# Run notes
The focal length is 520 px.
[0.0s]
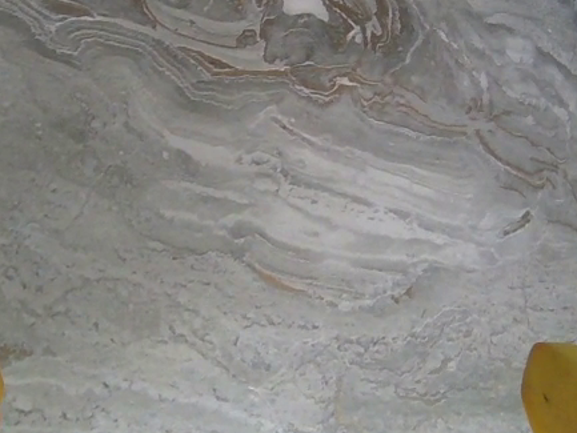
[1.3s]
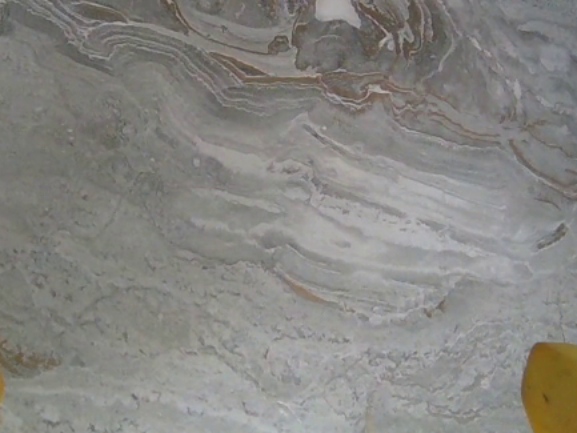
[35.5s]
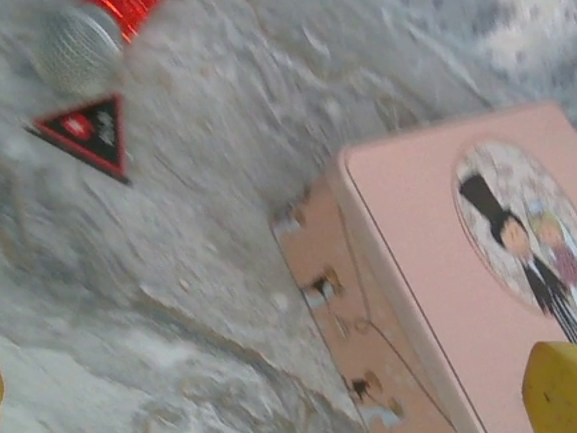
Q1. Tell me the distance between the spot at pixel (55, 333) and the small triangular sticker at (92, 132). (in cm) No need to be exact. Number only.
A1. 12

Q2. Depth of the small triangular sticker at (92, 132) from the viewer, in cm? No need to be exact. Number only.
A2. 30

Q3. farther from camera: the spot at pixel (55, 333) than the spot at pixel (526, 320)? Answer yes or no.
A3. no

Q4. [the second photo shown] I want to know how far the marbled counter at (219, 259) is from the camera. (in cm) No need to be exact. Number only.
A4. 17

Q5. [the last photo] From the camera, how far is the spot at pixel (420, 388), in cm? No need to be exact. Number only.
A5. 27

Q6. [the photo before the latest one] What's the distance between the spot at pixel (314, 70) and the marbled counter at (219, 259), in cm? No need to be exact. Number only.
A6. 8

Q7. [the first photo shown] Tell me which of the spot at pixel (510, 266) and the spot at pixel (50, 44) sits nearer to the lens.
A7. spot at pixel (50, 44)

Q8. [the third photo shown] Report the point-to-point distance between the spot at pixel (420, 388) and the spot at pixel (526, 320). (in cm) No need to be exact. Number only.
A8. 8

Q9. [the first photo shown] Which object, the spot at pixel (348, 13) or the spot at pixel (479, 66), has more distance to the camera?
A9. spot at pixel (479, 66)

